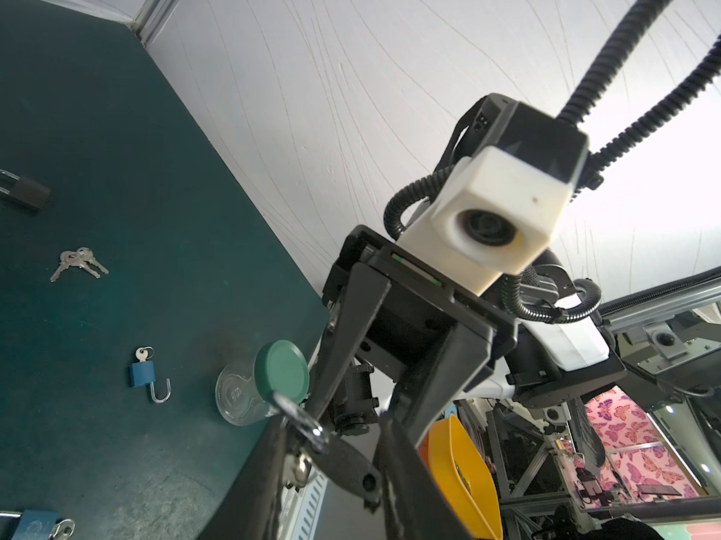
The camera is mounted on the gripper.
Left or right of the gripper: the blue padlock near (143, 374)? Left.
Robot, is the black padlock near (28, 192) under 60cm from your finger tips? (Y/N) Y.
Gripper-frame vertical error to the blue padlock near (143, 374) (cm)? 18.3cm down.
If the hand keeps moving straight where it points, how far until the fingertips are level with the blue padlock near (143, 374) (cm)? 20.1cm.
